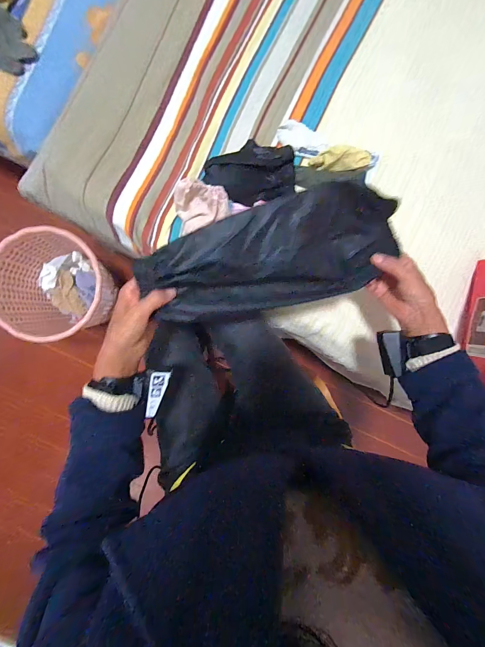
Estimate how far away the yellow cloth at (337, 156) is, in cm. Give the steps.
Endpoints: (305, 162), (372, 162)
Actual size ≈ 12.8 cm
Size in pixels = 372 - 305 = 67 px
Focal length ≈ 280 px
Depth = focal length × actual size / size in pixels = 280 × 12.8 / 67 = 53.5 cm
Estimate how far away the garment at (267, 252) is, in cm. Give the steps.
Endpoints: (141, 292), (398, 207)
Actual size ≈ 36.3 cm
Size in pixels = √((398 - 141)² + (292 - 207)²) = 271 px
Depth = focal length × actual size / size in pixels = 280 × 36.3 / 271 = 37.5 cm
